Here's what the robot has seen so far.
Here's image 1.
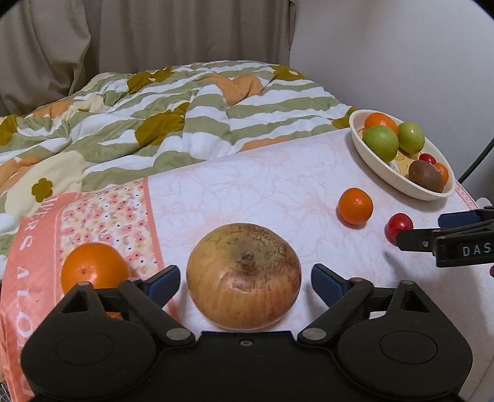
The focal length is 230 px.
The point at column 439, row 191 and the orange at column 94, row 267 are 38.2 cm apart.
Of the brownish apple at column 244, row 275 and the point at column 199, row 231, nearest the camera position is the brownish apple at column 244, row 275.
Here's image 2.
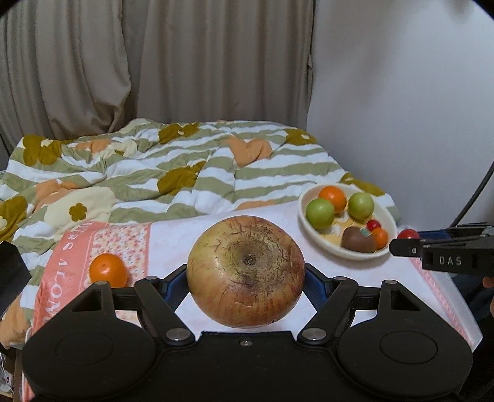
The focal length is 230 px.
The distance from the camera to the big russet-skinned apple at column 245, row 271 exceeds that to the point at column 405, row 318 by 5.7 cm.
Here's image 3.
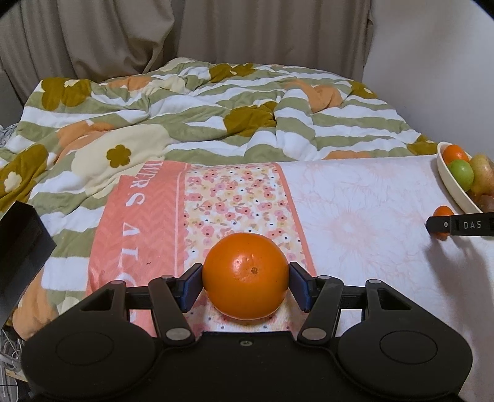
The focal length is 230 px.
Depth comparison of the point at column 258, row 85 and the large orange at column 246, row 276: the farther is the point at column 258, row 85.
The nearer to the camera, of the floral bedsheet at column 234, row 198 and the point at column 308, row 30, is the floral bedsheet at column 234, row 198.
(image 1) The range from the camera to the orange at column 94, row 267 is 12.8 cm.
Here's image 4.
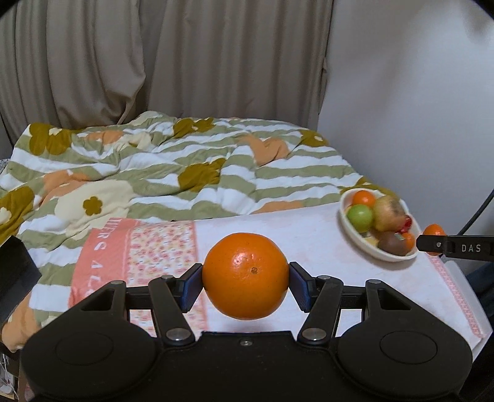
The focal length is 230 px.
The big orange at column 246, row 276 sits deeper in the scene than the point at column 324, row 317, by 5.1 cm.
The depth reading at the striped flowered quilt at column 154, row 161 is 80.7 cm.
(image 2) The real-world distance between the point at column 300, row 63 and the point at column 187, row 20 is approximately 73.7 cm.
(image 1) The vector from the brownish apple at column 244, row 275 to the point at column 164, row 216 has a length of 12.4 cm.
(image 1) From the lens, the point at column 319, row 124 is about 57.9 cm away.
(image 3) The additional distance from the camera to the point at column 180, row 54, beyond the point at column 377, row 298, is 89.5 cm.
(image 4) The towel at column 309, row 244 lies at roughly 37.8 cm from the camera.
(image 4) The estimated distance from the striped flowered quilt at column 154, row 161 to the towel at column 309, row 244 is 67.3 cm.
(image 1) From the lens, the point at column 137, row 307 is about 7.5 cm away.
